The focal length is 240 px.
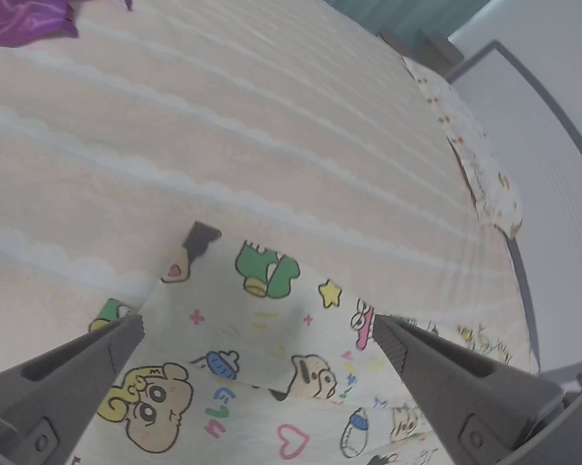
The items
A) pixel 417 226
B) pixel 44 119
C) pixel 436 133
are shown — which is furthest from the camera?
pixel 436 133

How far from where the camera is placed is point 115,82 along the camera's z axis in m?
0.15

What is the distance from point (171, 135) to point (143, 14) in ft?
0.67

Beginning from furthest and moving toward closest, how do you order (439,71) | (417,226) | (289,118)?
(439,71), (417,226), (289,118)

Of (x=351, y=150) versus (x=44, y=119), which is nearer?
(x=44, y=119)

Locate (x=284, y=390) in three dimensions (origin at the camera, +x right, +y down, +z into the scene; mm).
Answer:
(-2, 94, 133)

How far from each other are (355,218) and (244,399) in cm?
19.5

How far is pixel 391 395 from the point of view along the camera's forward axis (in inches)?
7.31

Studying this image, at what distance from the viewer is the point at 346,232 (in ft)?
0.79

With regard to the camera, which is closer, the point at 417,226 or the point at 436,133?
the point at 417,226

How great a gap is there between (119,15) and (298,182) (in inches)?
11.46

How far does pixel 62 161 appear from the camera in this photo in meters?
0.11

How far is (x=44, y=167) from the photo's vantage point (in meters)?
0.10

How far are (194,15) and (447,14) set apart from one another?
163.6 centimetres

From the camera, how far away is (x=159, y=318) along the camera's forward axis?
117mm

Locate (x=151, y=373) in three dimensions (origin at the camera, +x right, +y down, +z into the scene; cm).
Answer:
(-6.5, 7.1, 9.9)

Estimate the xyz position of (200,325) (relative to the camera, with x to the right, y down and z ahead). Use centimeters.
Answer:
(-4.9, 5.3, 12.6)

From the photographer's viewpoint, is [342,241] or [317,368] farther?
[342,241]

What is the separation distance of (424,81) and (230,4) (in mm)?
800

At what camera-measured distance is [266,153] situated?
0.21 metres

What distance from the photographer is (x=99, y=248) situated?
0.12m

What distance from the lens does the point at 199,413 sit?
10.3 cm

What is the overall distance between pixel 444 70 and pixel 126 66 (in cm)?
154.5
